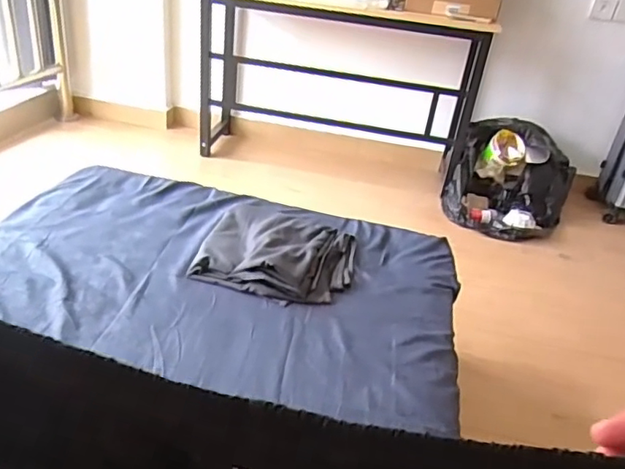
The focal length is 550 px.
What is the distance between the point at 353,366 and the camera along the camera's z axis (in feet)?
2.989

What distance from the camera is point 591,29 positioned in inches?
79.45

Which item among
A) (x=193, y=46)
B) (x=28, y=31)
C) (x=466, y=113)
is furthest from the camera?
(x=193, y=46)

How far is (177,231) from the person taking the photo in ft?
3.892

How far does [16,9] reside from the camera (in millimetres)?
2064

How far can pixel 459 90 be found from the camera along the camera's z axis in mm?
2181

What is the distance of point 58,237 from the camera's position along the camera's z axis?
1.126 meters

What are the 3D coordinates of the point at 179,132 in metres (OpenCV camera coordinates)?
(-0.599, -0.457, 2.436)

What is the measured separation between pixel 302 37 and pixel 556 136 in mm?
1102

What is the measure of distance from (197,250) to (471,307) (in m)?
0.938

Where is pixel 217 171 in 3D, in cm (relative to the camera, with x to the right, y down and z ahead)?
(-40.1, -26.5, 228.3)

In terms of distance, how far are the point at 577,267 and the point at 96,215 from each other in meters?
1.535

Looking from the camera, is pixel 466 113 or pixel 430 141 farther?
pixel 430 141

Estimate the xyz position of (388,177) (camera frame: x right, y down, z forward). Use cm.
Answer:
(31.2, -23.2, 226.6)

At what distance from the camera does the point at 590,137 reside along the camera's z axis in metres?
2.186

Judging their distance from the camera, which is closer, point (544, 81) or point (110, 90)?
point (544, 81)

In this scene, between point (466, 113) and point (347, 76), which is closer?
point (466, 113)

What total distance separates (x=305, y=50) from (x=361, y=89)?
28.5 centimetres

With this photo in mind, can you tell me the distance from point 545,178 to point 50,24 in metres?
2.072

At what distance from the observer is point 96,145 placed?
2.380 metres

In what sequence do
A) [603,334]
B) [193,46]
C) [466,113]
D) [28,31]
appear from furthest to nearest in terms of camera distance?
[193,46] > [28,31] > [466,113] > [603,334]

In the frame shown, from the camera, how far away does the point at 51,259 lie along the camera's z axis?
105.0cm

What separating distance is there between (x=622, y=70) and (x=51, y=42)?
2255 millimetres
